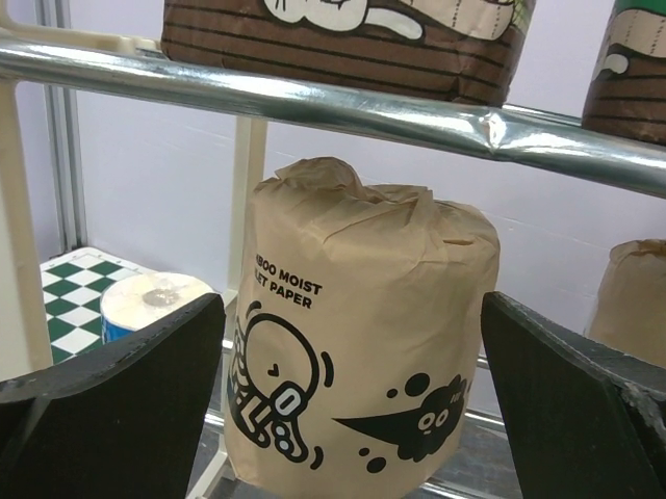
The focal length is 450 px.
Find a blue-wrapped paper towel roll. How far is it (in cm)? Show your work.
Pixel: (149, 295)
Opposite edges: (102, 317), (192, 277)
Size in pixels = √((192 − 102)² + (317 − 277)²) = 98 px
True size ≈ 10.0 cm
Distance from the camera = focal length × true size ÷ size in pixels = 450 × 10.0 ÷ 98 = 45.9 cm
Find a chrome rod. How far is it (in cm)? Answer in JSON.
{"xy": [495, 134], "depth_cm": 9.3}
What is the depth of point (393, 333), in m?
0.15
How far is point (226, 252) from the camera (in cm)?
64.5
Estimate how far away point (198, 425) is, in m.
0.12
